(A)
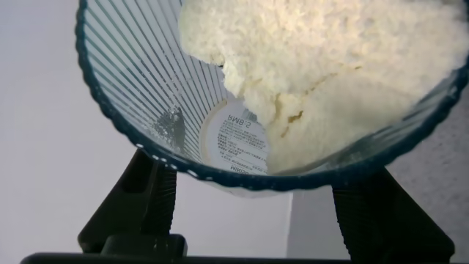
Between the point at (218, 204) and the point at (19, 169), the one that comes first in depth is the point at (19, 169).
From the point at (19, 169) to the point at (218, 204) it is 18 in.
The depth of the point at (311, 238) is 25 in.
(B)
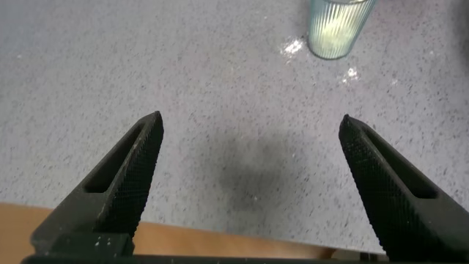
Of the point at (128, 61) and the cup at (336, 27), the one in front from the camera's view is the cup at (336, 27).
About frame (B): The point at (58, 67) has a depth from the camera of 19 in.
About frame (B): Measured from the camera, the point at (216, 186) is 13 in away.
